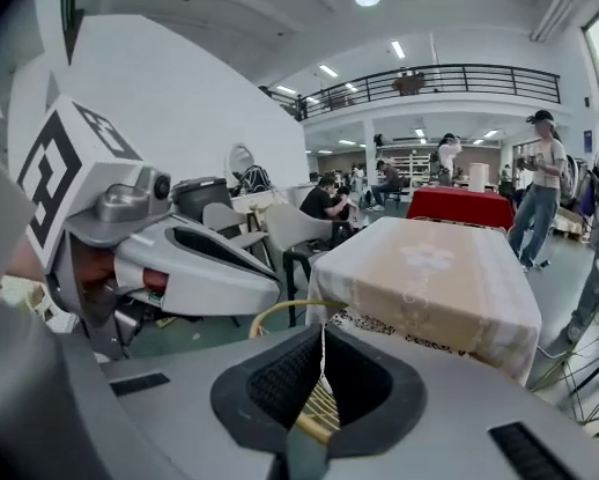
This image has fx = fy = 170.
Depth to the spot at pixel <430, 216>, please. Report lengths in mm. It's about 1086 millimetres away.
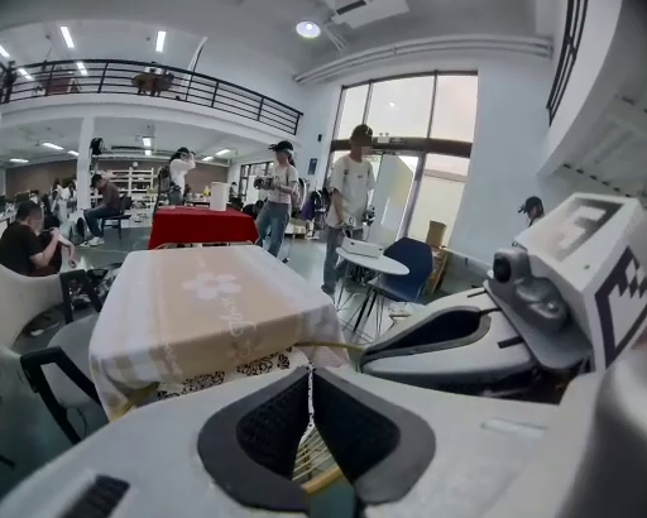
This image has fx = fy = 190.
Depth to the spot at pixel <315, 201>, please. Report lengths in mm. It's about 4592 millimetres away.
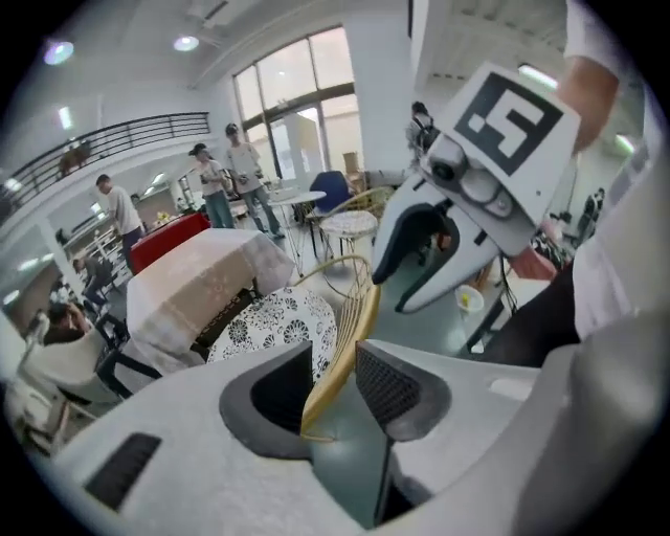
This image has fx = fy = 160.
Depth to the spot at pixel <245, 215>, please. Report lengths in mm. It's about 3800 millimetres away.
